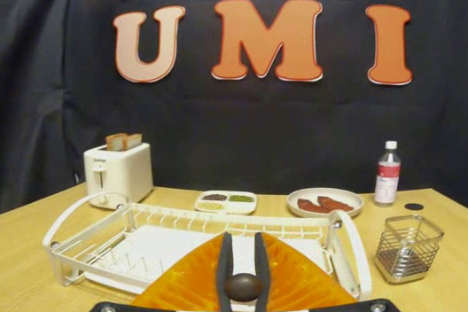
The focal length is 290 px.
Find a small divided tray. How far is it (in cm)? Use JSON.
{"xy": [226, 201], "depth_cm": 71.5}
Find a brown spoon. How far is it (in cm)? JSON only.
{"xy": [244, 287], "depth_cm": 8.9}
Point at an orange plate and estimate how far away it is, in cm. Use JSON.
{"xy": [189, 290], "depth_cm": 8.8}
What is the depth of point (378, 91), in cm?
83.2
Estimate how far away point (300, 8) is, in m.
0.874
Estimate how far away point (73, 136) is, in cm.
100.4
